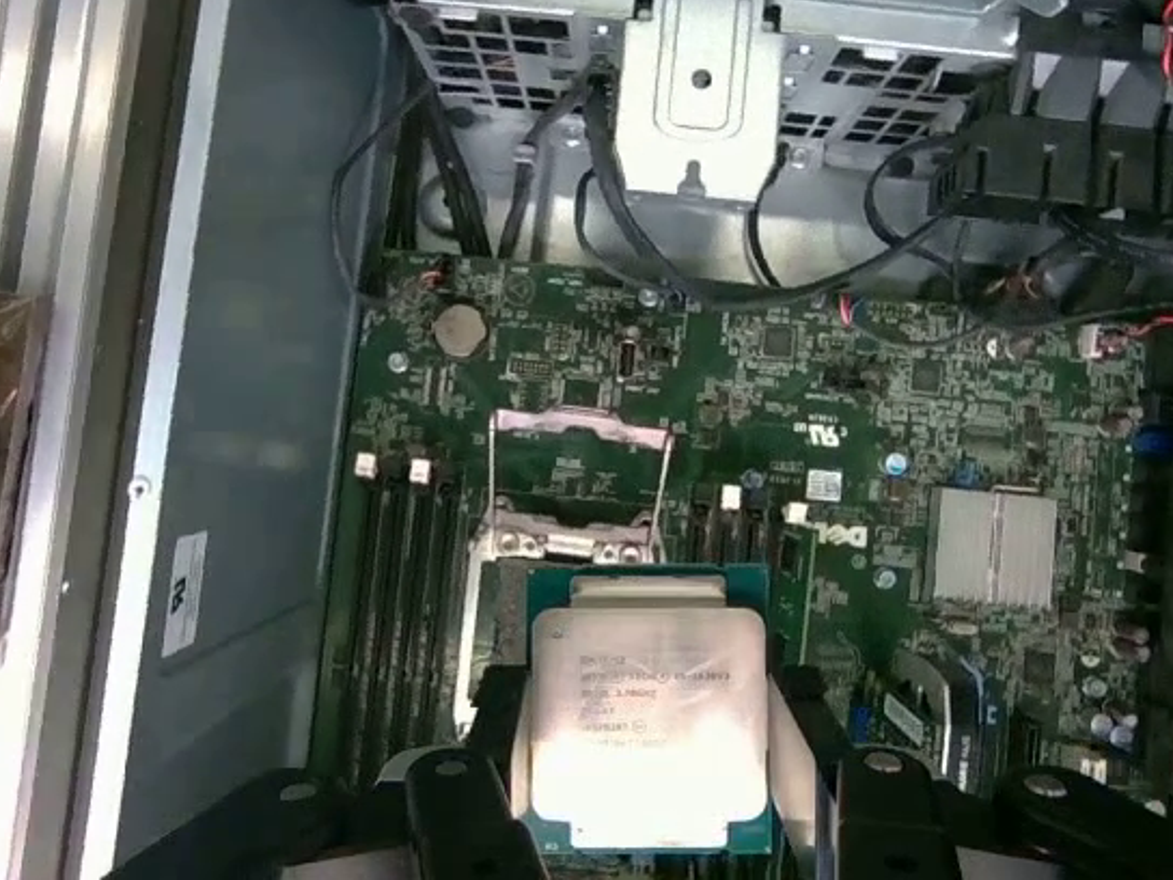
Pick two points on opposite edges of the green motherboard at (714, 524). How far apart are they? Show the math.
Physical span ~ 30.2 cm
Endpoints: (338, 518), (1128, 531)
Apparent span = sqrt((1128 - 338)**2 + (531 - 518)**2) = 790 px
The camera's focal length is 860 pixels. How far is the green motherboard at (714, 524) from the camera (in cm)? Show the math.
Depth = focal length * physical span / apparent span = 860 * 30.2 / 790 = 32.9 cm
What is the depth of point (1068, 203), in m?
0.261
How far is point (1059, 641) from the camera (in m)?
0.322
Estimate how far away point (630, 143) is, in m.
0.254
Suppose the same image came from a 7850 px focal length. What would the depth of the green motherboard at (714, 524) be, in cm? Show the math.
Depth = focal length * physical span / apparent span = 7850 * 30.2 / 790 = 300.1 cm
